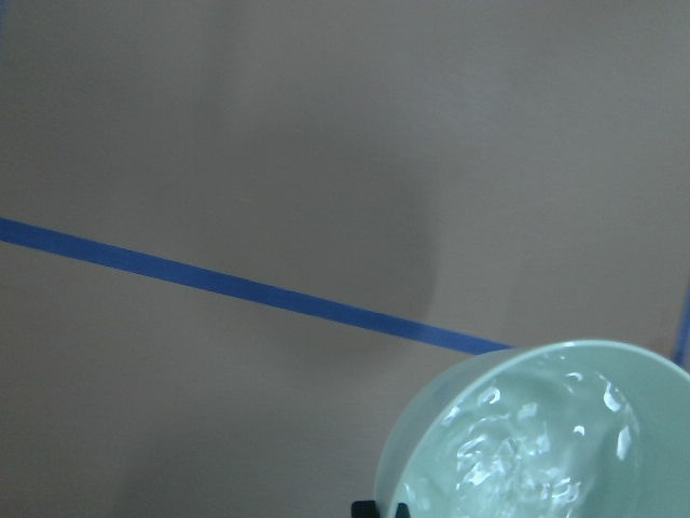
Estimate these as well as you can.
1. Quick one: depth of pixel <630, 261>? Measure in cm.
Estimated at 30.2 cm.
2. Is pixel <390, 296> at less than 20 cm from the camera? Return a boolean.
False
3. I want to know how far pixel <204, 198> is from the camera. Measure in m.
Approximately 0.245 m.
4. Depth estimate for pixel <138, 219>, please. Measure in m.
Pixel <138, 219> sits about 0.239 m away.
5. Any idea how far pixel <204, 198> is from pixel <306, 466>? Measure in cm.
approx 15.0 cm
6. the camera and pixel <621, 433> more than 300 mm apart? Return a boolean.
False
